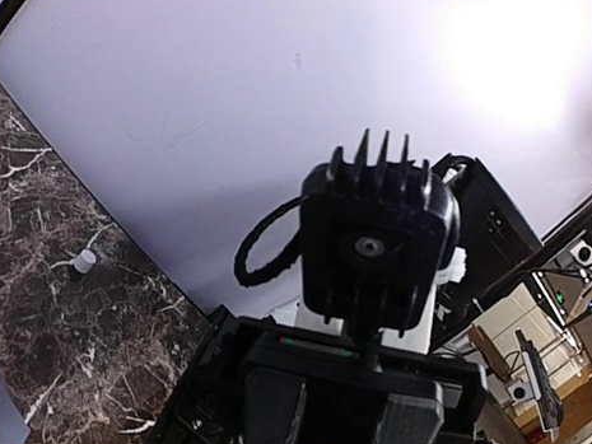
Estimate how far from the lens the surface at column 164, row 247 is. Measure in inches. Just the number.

29.9

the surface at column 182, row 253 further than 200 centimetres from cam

no

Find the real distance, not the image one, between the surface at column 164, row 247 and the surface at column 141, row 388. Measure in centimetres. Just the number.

32.8

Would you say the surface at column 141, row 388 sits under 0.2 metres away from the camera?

no

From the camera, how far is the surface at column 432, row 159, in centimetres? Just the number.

68.8

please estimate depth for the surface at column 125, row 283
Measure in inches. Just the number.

23.5

